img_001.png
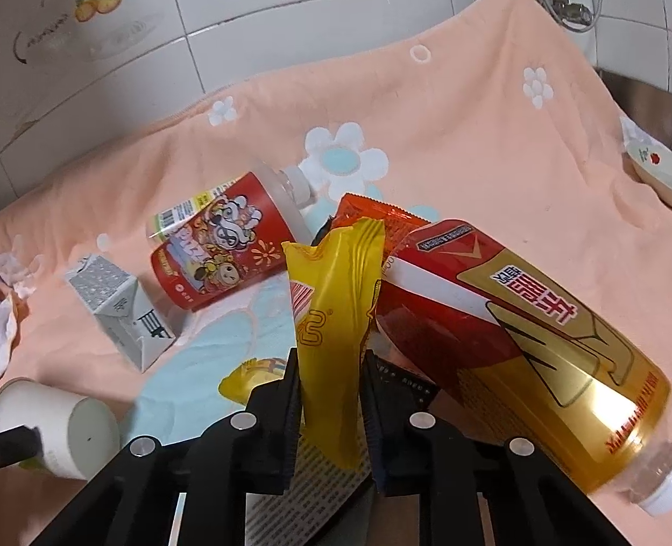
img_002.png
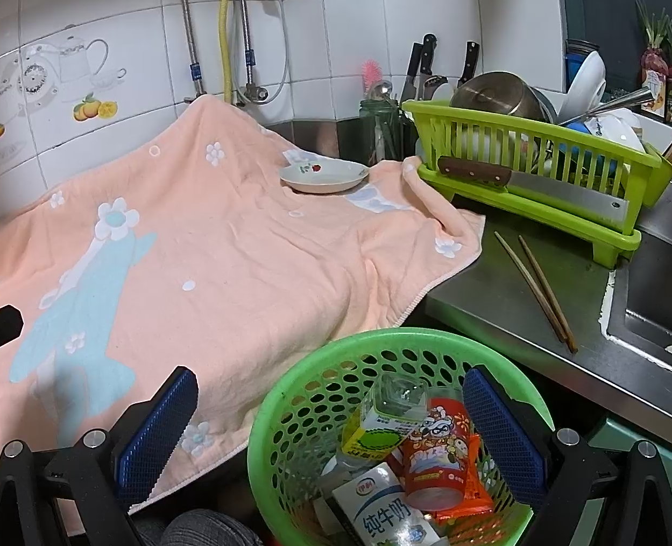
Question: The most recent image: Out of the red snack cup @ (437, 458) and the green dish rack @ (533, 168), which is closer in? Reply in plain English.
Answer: The red snack cup, I think.

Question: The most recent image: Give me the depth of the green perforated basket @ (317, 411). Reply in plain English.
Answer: I'd estimate 350 mm.

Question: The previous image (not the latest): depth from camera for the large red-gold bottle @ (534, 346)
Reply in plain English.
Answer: Roughly 101 mm from the viewpoint.

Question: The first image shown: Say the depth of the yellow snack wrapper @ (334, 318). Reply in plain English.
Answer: Around 101 mm.

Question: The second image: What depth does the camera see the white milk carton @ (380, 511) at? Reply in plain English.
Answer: Depth: 261 mm.

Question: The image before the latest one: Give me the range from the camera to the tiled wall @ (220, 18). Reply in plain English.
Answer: I'd estimate 272 mm.

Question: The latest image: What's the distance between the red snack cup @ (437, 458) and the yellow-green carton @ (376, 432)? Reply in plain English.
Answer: Approximately 66 mm.

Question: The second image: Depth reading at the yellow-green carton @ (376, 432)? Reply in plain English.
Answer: I'd say 298 mm.

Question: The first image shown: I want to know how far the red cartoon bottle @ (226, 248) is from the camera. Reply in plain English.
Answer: About 225 mm from the camera.

